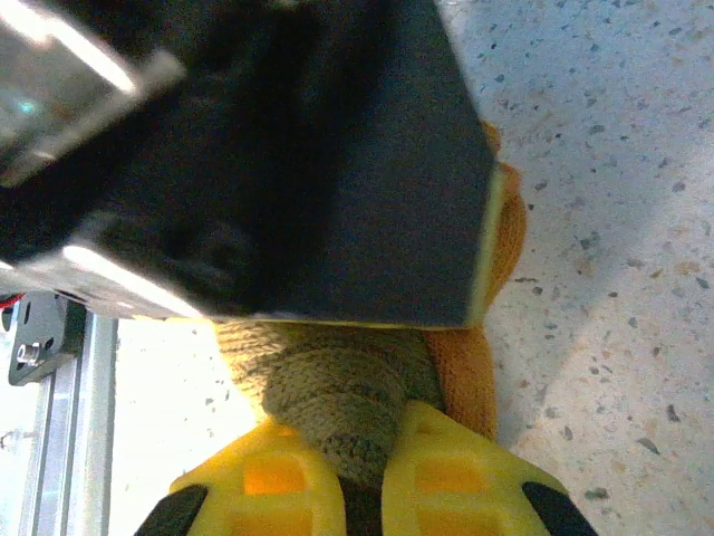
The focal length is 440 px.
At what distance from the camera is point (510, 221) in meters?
0.107

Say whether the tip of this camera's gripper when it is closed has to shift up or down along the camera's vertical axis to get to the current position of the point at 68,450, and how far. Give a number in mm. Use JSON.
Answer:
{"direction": "down", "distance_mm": 54}

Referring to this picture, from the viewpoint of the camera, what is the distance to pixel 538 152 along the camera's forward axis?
115 millimetres

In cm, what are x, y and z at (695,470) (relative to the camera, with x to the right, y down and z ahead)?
(6.2, 3.7, 8.0)

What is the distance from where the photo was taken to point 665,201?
95mm

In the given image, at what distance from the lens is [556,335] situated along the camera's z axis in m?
0.100

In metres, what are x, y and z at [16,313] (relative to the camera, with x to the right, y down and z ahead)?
(-0.232, 0.027, 0.292)

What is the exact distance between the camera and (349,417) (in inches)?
2.89

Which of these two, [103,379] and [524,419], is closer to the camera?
[524,419]

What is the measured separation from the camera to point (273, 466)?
7.1cm

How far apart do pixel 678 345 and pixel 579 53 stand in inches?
3.14

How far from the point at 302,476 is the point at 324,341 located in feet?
0.075

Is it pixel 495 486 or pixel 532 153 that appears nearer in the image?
pixel 495 486

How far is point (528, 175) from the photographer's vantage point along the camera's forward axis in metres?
0.115

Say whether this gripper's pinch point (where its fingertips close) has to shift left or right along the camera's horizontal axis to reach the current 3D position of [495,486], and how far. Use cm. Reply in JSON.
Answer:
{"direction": "right", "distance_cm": 1.8}

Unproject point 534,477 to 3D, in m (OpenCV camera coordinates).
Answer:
(0.026, 0.030, 0.064)

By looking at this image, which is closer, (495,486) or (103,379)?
(495,486)

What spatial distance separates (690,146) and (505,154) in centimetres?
4.1

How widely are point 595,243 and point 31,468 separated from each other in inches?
11.44

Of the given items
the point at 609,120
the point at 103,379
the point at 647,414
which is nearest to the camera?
the point at 647,414

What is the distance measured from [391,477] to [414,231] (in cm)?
3.6

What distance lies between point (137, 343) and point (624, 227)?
202 millimetres

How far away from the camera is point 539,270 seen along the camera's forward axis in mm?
107

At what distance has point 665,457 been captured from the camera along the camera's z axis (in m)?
0.083

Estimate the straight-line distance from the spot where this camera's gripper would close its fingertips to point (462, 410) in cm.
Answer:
2.2

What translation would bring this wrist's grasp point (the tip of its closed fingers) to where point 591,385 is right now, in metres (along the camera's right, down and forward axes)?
(0.049, -0.010, 0.000)

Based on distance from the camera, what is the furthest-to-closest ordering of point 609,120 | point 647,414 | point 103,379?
point 103,379 → point 609,120 → point 647,414
